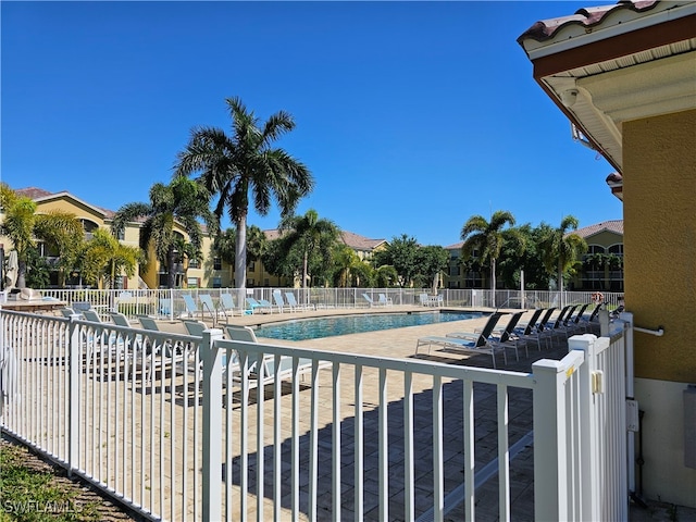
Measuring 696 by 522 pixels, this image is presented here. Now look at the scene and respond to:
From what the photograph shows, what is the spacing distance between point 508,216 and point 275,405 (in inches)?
1196

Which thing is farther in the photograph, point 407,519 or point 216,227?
point 216,227

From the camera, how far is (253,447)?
398 cm

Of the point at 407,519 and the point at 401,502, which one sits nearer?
the point at 407,519

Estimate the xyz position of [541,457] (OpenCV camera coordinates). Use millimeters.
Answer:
(646, 657, 1440)

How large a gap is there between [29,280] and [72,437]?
111ft

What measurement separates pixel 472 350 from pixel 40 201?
35830 mm

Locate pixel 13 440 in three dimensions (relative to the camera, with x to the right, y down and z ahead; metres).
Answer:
(-3.35, 1.80, 4.31)

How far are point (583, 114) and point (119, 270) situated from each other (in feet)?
97.3

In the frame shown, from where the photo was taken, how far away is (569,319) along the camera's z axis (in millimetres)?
12422

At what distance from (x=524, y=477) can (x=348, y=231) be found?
58.9 metres

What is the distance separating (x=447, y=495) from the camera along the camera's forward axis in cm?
309

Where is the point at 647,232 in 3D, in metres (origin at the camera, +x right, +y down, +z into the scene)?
(2.14, -0.21, 3.08)

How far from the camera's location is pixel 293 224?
102 ft

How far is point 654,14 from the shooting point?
2.47m

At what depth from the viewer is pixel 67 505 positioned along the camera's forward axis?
3.08 m

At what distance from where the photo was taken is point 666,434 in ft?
9.71

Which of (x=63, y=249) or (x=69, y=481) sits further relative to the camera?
(x=63, y=249)

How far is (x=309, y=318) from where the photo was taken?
20.0 metres

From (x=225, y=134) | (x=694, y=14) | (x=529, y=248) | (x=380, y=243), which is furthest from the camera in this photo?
(x=380, y=243)

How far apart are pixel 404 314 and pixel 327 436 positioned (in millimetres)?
20507

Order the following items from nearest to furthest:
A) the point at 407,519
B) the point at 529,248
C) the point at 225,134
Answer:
the point at 407,519
the point at 225,134
the point at 529,248

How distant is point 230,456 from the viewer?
2348mm
